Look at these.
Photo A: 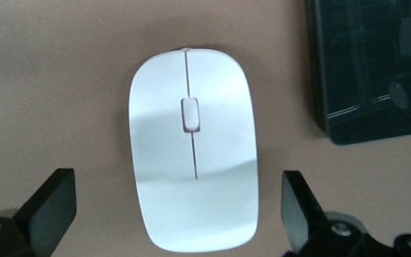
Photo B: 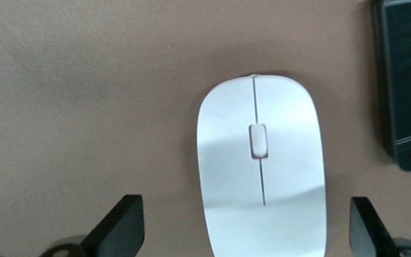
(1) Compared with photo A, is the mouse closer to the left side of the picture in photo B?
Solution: No.
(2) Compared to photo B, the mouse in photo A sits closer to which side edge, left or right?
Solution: Left.
